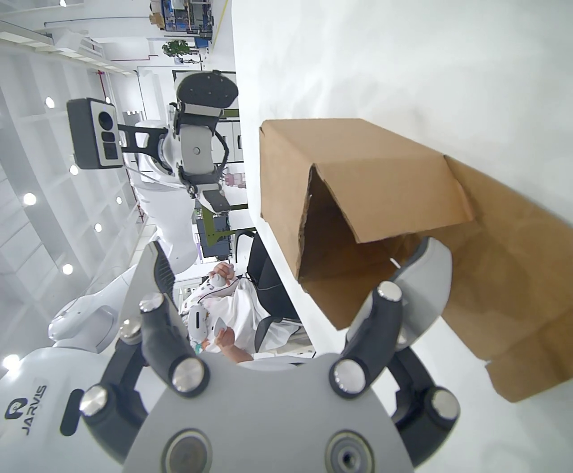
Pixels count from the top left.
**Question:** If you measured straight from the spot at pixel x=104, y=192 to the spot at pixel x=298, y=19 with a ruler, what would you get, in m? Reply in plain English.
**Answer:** Taking depth into account, the spot at pixel x=104, y=192 and the spot at pixel x=298, y=19 are 6.717 m apart.

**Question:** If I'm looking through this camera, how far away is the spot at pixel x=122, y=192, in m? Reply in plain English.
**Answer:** Along the camera's viewing axis, the spot at pixel x=122, y=192 is 5.837 m out.

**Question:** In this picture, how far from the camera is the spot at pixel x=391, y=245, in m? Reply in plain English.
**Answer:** The spot at pixel x=391, y=245 is at a depth of 0.152 m.

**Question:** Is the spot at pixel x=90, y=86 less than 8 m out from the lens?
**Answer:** Yes

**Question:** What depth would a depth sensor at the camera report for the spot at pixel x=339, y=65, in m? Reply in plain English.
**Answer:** The camera sees the spot at pixel x=339, y=65 at a depth of 0.176 m.

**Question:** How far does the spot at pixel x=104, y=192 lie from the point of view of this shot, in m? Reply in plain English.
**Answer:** The camera sees the spot at pixel x=104, y=192 at a depth of 5.169 m.

